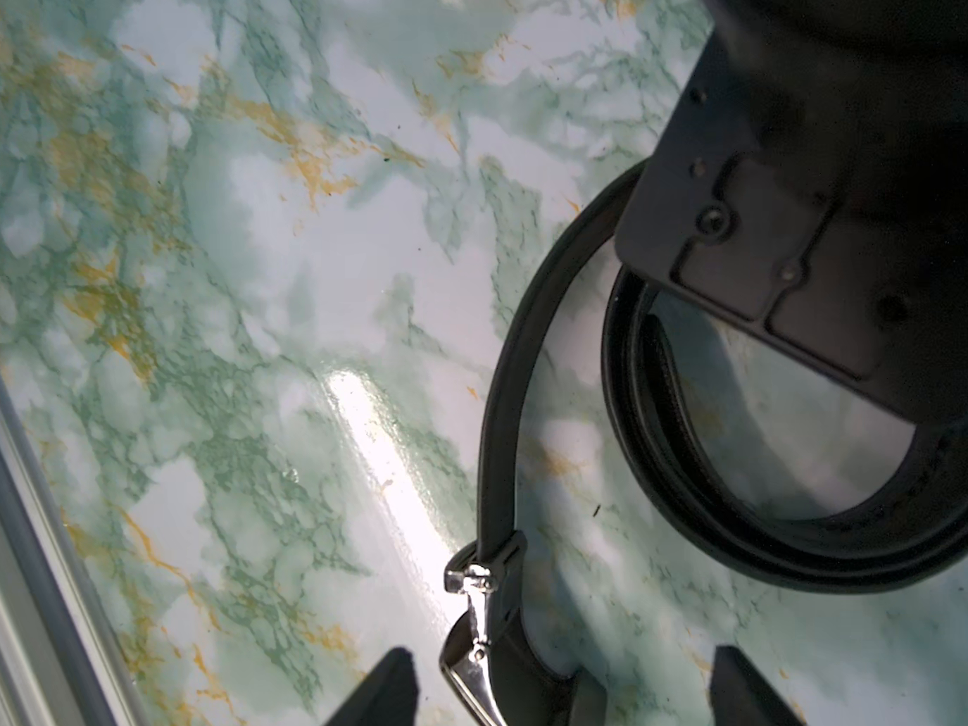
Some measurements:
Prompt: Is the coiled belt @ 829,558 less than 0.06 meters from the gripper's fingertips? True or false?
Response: false

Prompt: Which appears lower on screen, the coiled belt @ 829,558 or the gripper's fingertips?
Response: the gripper's fingertips

